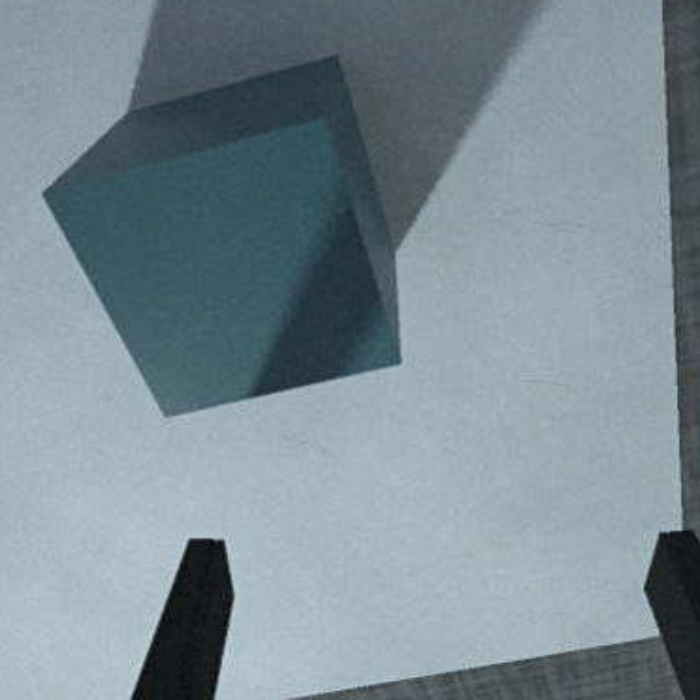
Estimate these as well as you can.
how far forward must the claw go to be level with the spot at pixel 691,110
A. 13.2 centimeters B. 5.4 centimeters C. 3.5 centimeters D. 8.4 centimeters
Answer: B
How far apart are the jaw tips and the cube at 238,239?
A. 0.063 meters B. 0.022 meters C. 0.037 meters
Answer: A
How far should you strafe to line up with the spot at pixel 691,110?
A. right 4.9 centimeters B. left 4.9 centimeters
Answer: A
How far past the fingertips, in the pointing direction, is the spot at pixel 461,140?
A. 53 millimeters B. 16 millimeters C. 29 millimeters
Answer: A
